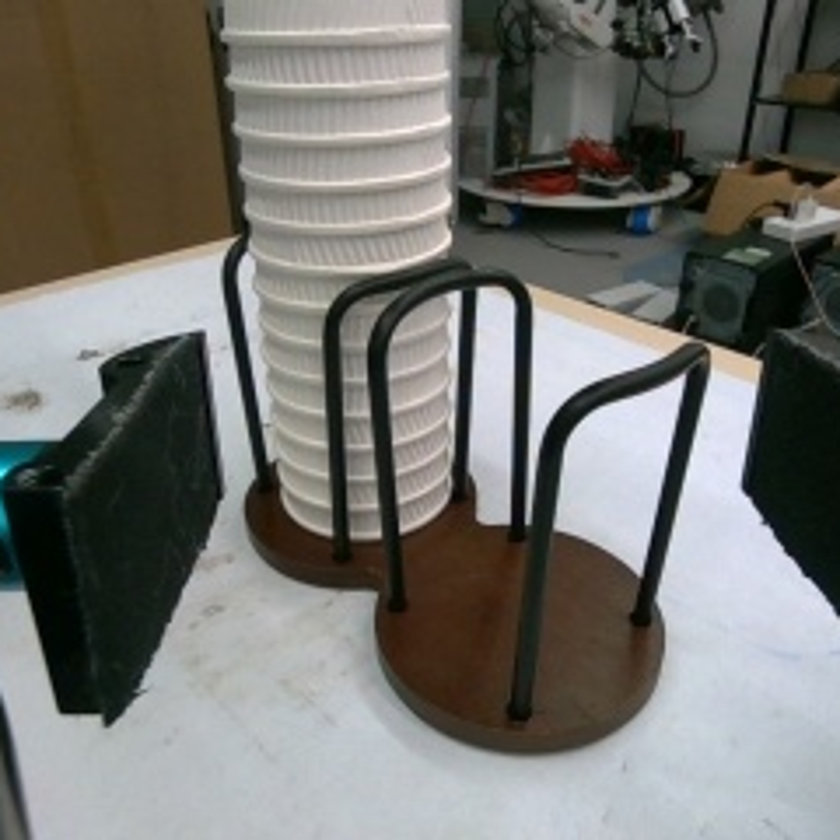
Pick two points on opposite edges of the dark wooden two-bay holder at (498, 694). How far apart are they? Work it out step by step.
True size: about 14.8 cm
Opposite edges: (404, 702), (475, 270)
Size in pixels = sqrt((475 - 404)^2 + (702 - 270)^2) = 438 px
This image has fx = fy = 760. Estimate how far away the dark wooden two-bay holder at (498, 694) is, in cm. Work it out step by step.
Depth = focal length * true size / size in pixels = 760 * 14.8 / 438 = 25.7 cm
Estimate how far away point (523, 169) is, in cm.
300.2
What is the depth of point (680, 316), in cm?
168.8
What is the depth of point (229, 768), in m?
0.243
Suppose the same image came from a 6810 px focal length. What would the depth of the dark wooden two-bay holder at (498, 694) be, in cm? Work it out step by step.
Depth = focal length * true size / size in pixels = 6810 * 14.8 / 438 = 230.1 cm
